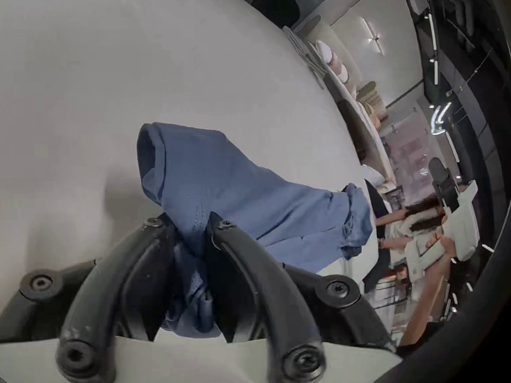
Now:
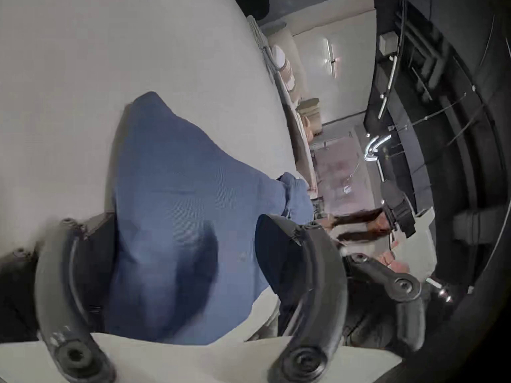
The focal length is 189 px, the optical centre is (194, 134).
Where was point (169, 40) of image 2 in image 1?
[232, 115]
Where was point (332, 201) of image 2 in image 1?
[411, 188]
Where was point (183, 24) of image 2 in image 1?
[237, 94]
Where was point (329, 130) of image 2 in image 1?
[394, 112]
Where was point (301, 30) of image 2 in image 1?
[337, 17]
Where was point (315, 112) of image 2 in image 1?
[376, 96]
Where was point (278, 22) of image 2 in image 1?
[312, 16]
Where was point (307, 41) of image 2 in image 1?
[345, 26]
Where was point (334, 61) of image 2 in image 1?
[377, 38]
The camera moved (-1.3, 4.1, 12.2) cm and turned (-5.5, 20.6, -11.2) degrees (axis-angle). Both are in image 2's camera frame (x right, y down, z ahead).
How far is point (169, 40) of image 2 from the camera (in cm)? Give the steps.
In image 1: (232, 115)
Lens distortion: too large to triangulate
Estimated depth ≈ 18.2 cm
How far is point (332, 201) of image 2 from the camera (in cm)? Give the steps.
In image 1: (411, 188)
Lens distortion: too large to triangulate
Estimated depth ≈ 536.9 cm
